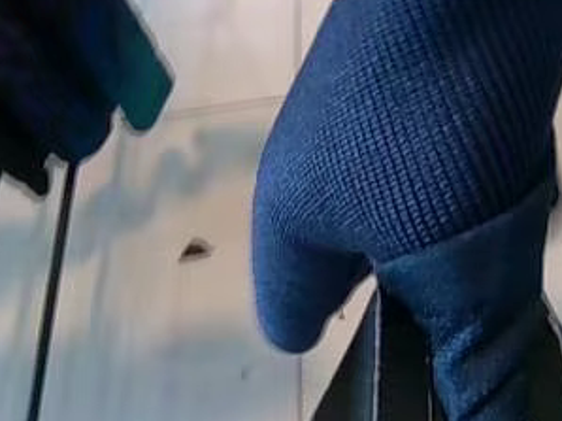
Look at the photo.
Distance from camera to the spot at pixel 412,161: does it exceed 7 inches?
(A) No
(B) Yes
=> (A) No
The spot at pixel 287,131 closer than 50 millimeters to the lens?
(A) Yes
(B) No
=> (B) No
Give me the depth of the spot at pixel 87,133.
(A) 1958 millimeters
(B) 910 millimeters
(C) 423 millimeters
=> (B) 910 millimeters
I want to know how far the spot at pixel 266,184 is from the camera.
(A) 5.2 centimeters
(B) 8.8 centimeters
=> (B) 8.8 centimeters
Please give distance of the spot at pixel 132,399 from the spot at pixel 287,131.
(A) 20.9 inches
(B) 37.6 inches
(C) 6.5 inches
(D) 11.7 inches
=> (B) 37.6 inches
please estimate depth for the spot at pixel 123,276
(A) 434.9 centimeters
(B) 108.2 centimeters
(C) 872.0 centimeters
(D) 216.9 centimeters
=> (B) 108.2 centimeters
